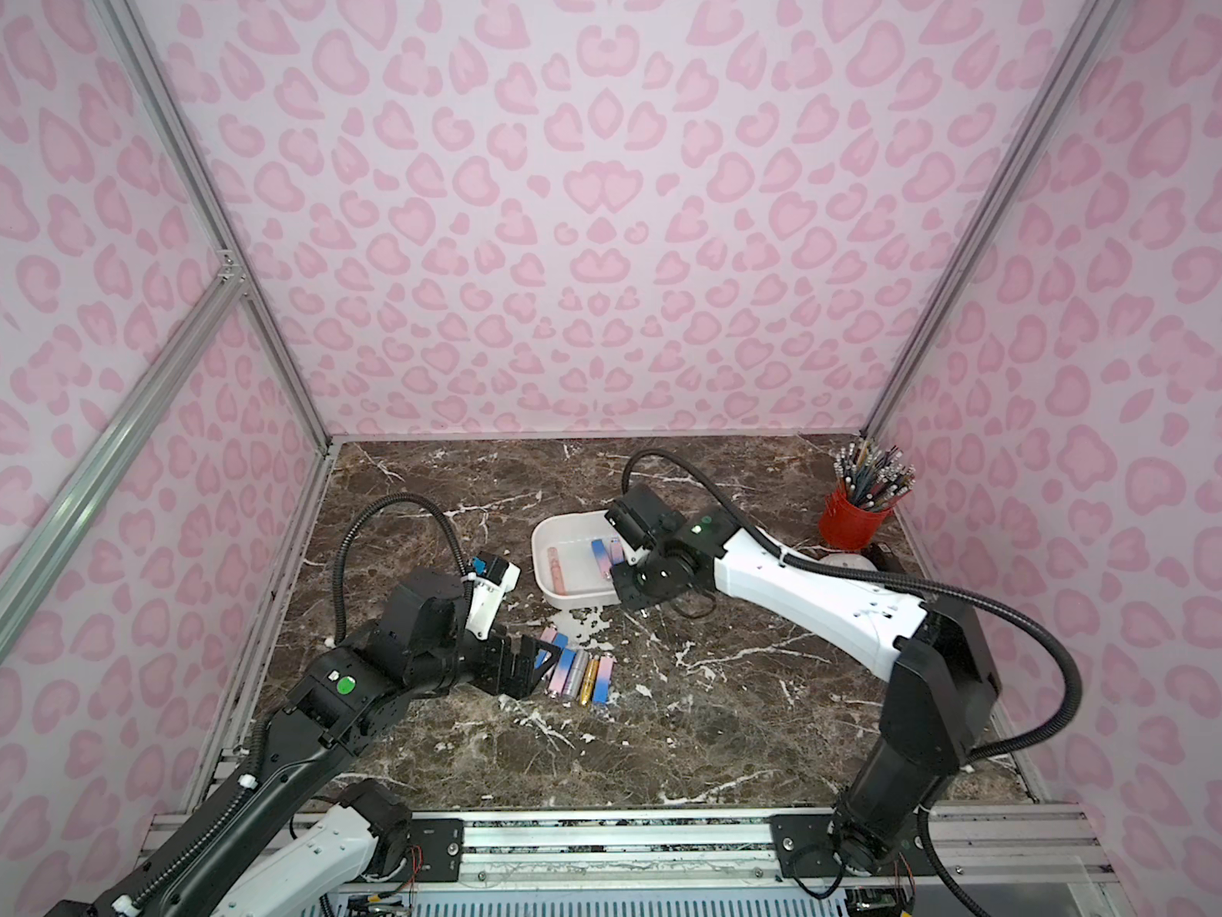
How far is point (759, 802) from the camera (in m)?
0.794
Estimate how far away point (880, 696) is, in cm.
88.1
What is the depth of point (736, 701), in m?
0.877
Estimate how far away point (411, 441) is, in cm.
124.3
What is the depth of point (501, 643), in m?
0.616
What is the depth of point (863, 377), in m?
1.176
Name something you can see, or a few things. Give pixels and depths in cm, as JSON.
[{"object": "bundle of pencils", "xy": [877, 478], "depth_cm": 92.6}, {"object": "aluminium base rail", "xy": [597, 854], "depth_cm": 75.9}]
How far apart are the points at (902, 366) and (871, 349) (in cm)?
6.8
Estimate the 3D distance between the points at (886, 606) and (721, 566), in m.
0.146
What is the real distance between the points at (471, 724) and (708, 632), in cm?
40.4
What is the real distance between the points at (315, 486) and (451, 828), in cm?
73.6
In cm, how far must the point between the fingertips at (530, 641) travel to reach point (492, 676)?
10.7
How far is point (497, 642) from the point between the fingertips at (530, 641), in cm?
11.0
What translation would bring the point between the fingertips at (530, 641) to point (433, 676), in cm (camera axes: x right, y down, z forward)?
-8.8, -0.4, -14.4
